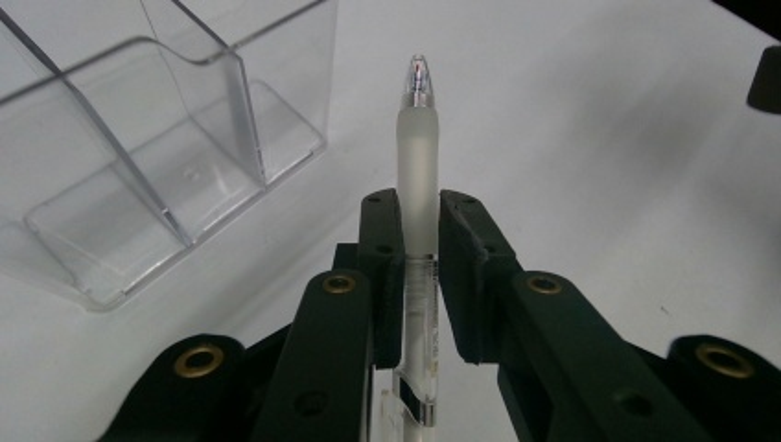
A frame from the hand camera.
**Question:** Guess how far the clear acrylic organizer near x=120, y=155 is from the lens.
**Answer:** 10.7 cm.

